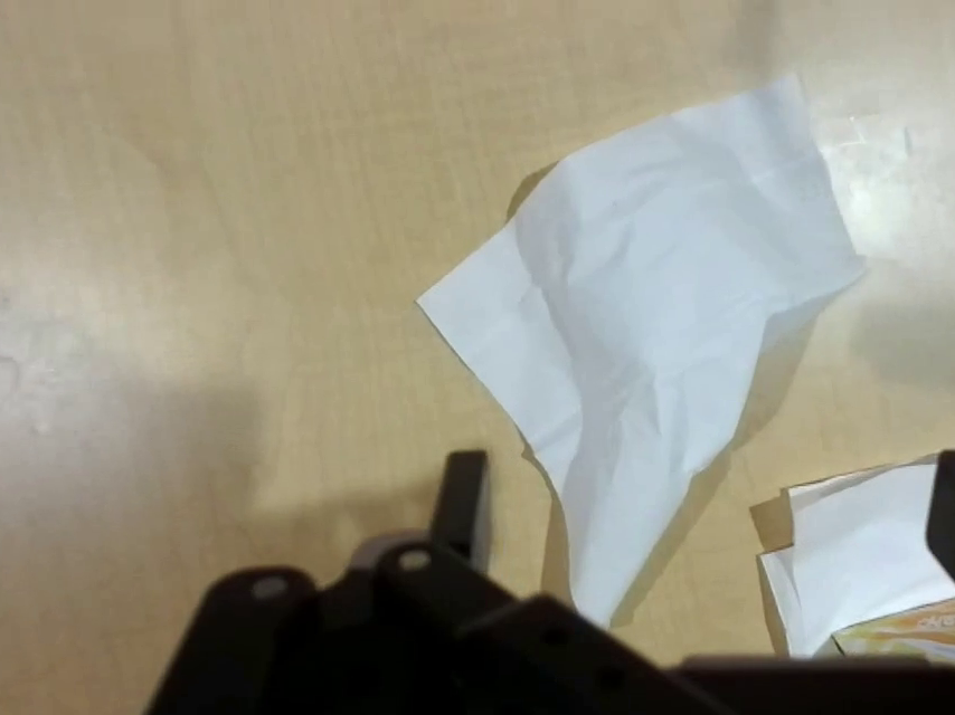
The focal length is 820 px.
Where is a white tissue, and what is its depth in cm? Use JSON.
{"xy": [669, 255], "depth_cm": 31.5}
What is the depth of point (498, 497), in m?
0.359
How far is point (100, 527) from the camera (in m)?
0.354
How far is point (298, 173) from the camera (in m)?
0.338
